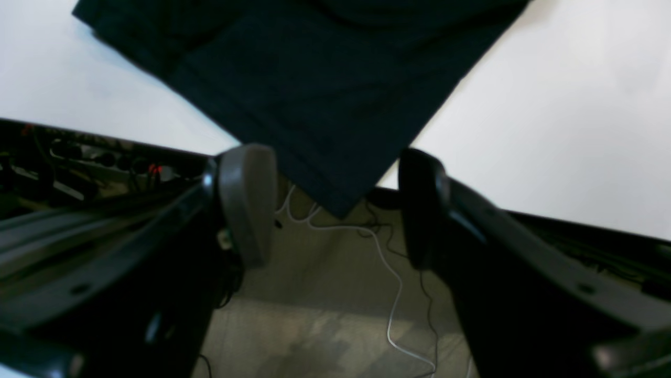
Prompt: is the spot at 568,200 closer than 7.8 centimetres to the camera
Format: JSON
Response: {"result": false}

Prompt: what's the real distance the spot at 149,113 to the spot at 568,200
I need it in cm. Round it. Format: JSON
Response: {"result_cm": 27}

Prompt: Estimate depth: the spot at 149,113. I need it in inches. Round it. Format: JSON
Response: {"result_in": 7}

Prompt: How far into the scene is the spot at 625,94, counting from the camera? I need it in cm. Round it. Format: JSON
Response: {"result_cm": 19}

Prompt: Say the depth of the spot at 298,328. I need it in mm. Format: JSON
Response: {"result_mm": 983}

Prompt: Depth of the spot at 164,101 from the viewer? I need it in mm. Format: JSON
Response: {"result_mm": 167}

